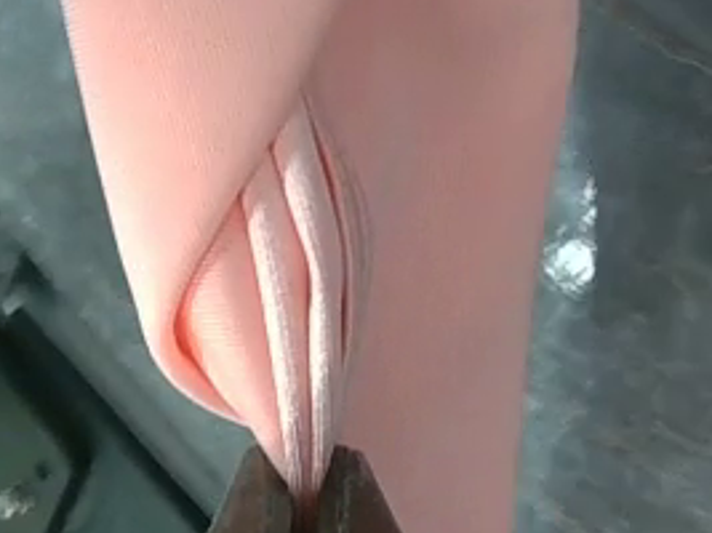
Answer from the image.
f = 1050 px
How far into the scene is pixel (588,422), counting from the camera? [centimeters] 20.6
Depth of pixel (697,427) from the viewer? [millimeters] 192
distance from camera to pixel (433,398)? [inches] 5.8
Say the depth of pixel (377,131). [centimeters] 13.8
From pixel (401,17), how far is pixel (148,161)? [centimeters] 3.6
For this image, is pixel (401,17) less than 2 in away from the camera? no
